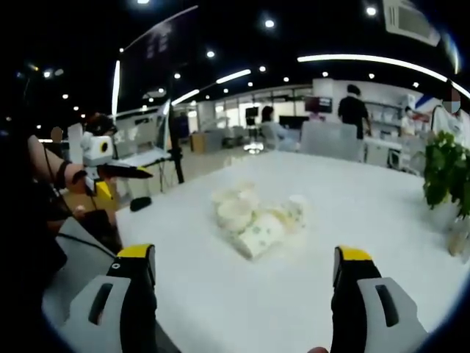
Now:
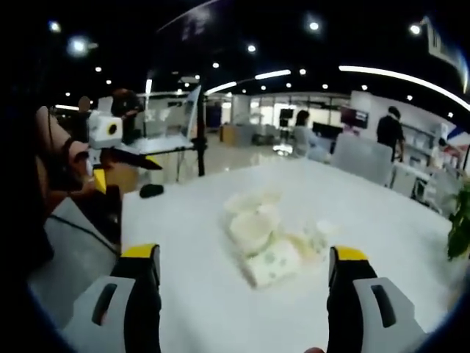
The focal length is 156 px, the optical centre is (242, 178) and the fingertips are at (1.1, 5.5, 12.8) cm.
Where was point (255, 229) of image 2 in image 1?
[239, 210]
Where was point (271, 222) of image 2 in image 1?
[251, 203]
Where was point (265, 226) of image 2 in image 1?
[247, 207]
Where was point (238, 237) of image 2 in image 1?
[225, 218]
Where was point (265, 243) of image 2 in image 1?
[249, 220]
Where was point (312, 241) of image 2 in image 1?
[290, 212]
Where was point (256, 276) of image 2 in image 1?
[248, 246]
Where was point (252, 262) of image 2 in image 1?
[242, 236]
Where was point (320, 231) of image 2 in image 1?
[294, 202]
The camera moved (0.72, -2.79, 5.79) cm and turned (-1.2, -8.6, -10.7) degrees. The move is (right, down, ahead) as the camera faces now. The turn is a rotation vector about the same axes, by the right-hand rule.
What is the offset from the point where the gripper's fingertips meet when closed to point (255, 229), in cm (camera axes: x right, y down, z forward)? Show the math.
Match in image 1: (239, 210)
Lens distortion: too large to triangulate
Estimated depth ≈ 26.7 cm
Right of the camera ≈ 2.2 cm
Down from the camera ≈ 9.1 cm
Offset = (right, down, depth) - fingertips = (2.2, 9.1, 26.7) - (1.1, 5.5, 12.8) = (1.1, 3.6, 13.9) cm
If I closed now, would that point be between the fingertips? no
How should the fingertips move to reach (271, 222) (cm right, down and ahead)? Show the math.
Match in image 1: (251, 203)
Lens distortion: too large to triangulate
Estimated depth ≈ 29.1 cm
Right of the camera ≈ 5.5 cm
Down from the camera ≈ 8.5 cm
Offset = (right, down, depth) - fingertips = (5.5, 8.5, 29.1) - (1.1, 5.5, 12.8) = (4.4, 3.0, 16.3) cm
If I closed now, would that point be between the fingertips? no
